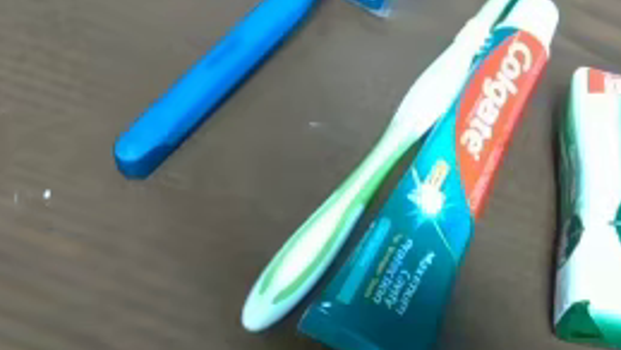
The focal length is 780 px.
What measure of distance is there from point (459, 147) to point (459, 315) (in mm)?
48

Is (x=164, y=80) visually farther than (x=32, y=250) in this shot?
Yes

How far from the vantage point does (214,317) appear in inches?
8.12

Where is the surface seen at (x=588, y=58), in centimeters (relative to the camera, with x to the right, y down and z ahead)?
(10.2, -4.2, 27.8)

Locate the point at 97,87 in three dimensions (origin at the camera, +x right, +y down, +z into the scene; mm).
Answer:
(-63, -26, 247)

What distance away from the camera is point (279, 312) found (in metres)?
0.20

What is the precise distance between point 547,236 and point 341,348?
3.10 inches

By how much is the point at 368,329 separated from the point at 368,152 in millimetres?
67

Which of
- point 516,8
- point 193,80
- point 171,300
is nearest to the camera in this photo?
point 171,300

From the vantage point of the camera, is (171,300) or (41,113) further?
(41,113)

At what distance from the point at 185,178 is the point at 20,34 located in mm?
73

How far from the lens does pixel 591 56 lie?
27.9cm

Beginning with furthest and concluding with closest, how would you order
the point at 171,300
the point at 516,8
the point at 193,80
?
the point at 516,8, the point at 193,80, the point at 171,300

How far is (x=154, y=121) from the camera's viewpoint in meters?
0.23

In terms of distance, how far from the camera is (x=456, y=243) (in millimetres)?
210

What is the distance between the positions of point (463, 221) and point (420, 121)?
37mm

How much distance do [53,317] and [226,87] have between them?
0.08 m

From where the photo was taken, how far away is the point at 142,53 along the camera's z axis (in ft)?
0.84

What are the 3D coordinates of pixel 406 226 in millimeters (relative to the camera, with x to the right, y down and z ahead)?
(26, 14, 209)

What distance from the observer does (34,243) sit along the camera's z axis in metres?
0.21

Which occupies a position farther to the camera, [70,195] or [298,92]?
[298,92]

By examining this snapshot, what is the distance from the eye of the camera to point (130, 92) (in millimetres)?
247

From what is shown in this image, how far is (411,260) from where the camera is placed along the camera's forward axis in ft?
0.67
